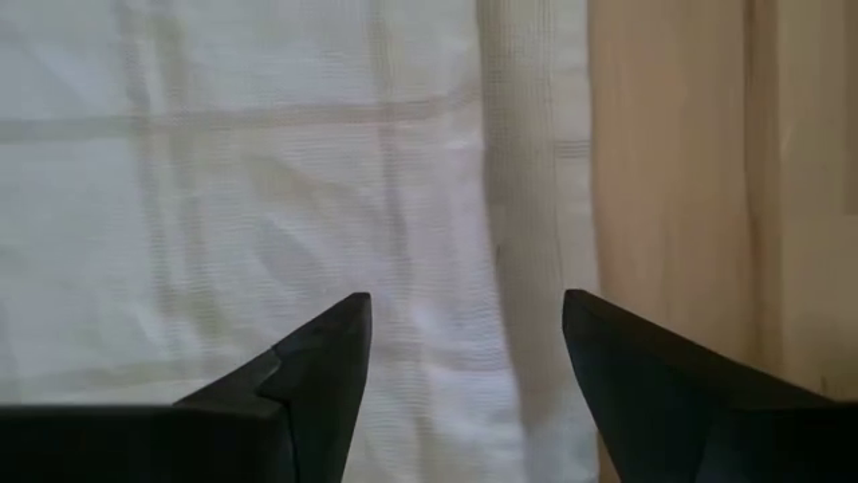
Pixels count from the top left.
So if I just push forward from here, do I pass within 4 cm of the cloth seen at (x=263, y=148)? Return a boolean.
Answer: False
How deep is the cloth seen at (x=263, y=148) relative to the fingertips, in the gripper's pointing direction, in centimetres?
Answer: It's 4.8 cm.
